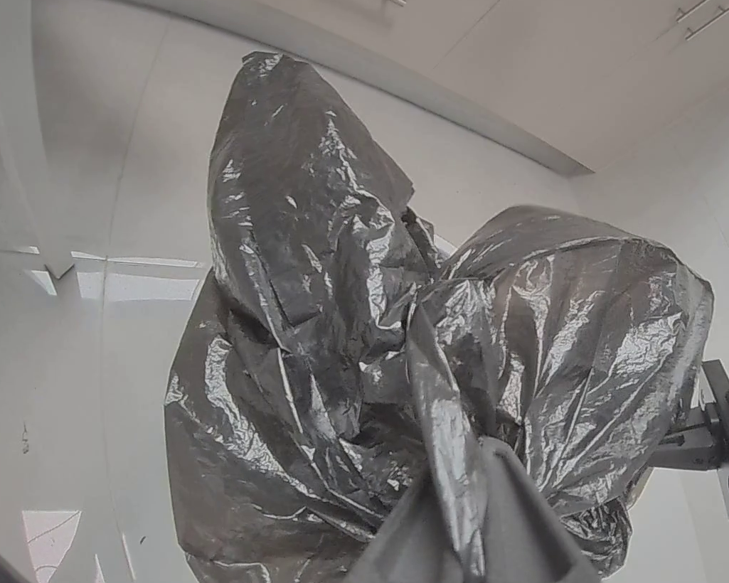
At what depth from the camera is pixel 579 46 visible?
0.58 metres

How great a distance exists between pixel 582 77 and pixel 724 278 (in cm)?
69.2

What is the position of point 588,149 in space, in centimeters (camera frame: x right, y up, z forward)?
(67.6, 44.0, 93.6)

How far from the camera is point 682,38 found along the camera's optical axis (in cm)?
51.4

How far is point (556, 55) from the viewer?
60.8cm

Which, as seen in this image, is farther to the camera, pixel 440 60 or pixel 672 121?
pixel 672 121

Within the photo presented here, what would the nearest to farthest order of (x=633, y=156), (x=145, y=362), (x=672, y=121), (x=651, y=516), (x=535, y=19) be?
(x=145, y=362) → (x=535, y=19) → (x=651, y=516) → (x=672, y=121) → (x=633, y=156)

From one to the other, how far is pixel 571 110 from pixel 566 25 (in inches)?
11.30

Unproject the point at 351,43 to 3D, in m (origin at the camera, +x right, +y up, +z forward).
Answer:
(-0.047, 0.471, 0.625)

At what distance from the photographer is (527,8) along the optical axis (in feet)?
1.67

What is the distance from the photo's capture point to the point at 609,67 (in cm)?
62.9

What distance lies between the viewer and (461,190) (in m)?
0.78

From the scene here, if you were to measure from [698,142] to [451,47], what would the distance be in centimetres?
83.4

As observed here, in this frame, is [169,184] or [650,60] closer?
[169,184]

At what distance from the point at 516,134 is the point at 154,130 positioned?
878 millimetres

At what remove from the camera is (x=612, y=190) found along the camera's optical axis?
1.00 meters

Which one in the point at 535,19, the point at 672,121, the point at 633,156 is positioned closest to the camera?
the point at 535,19

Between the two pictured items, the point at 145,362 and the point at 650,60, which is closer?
the point at 145,362

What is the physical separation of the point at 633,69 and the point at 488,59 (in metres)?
0.39

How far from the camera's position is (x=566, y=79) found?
26.53 inches

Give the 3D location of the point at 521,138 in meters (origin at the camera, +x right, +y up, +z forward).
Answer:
(0.441, 0.447, 0.938)

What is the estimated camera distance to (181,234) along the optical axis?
444 mm

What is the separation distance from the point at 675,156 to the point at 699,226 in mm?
240
